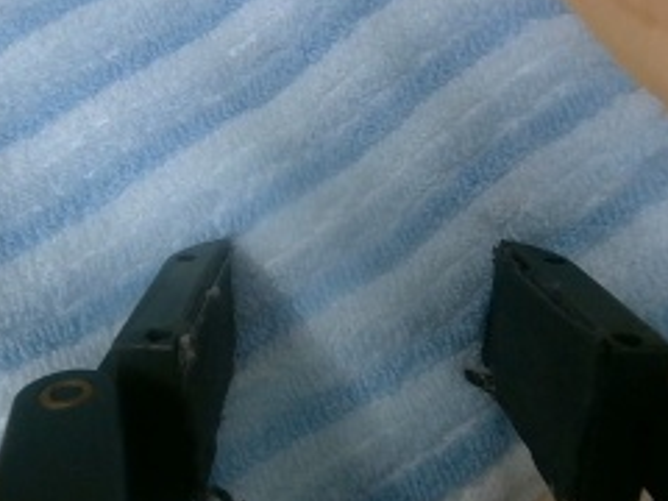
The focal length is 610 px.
Operator: Could you estimate how far the surface at (416, 37) is from the camera?
A: 11.0 cm
B: 4.6 cm
C: 17.0 cm
D: 7.1 cm
Robot: A
Operator: What is the distance between the camera and the surface at (148, 140)?
A: 5.3 cm
B: 2.7 cm
C: 10.5 cm
D: 20.6 cm
Robot: C
Operator: Let me know the depth of the surface at (51, 416).
A: 11.6 cm
B: 6.2 cm
Robot: B
Operator: Which is nearer to us in this shot, the surface at (552, 349) or the surface at (279, 215)?
A: the surface at (552, 349)
B: the surface at (279, 215)
Robot: A
Operator: 4 cm — is the surface at (463, 385) closer than that to the camera?
A: No
B: Yes
Robot: A
Operator: Taking 6 cm as the threshold, is the surface at (630, 129) beyond it from the camera?
A: No
B: Yes
Robot: B
